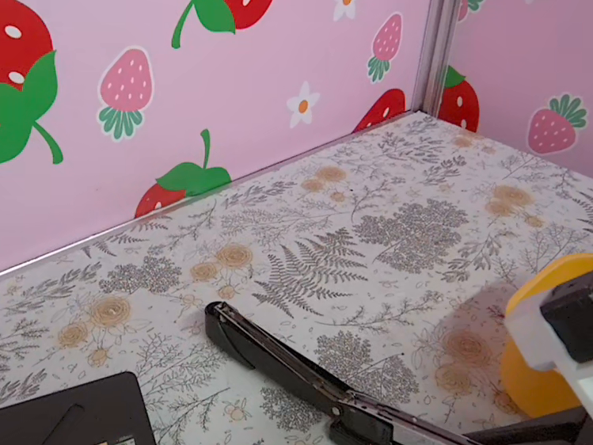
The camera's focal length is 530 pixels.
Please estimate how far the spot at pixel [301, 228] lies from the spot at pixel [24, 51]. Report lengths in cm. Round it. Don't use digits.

thirty-five centimetres

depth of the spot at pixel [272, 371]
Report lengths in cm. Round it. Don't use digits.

forty-four centimetres

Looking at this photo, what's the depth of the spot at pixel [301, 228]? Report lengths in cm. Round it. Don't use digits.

sixty-three centimetres

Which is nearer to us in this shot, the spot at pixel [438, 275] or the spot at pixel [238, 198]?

the spot at pixel [438, 275]

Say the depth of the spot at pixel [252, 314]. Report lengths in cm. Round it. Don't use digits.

fifty-one centimetres

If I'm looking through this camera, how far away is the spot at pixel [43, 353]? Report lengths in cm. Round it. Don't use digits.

forty-five centimetres

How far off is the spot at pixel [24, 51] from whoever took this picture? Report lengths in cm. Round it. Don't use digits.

forty-eight centimetres

